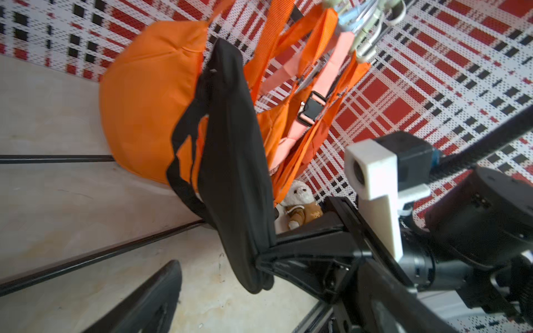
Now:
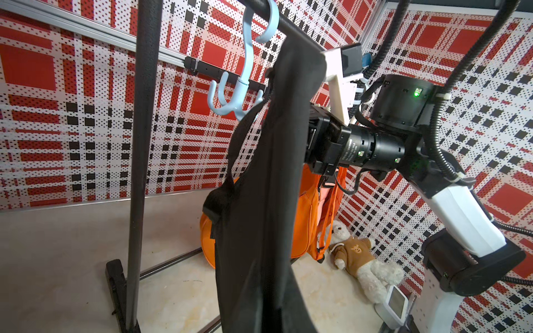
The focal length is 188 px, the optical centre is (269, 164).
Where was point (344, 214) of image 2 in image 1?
[313, 181]
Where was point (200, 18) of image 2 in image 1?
out of view
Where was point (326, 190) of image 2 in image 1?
[303, 129]
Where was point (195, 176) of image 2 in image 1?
hidden
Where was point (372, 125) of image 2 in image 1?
moved
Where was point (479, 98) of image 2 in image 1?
[511, 77]
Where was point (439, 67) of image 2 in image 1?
[480, 27]
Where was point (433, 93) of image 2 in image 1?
moved
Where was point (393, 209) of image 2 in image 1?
hidden
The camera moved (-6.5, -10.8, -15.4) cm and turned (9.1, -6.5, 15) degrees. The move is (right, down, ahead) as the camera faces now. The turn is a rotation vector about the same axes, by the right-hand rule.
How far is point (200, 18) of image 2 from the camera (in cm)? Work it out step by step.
Same point in image 1: out of view, so can't triangulate
Depth by eye ~ 49.2 cm
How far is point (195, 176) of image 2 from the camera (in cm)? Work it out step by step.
Same point in image 1: hidden, so can't triangulate
Depth by eye ~ 79.6 cm
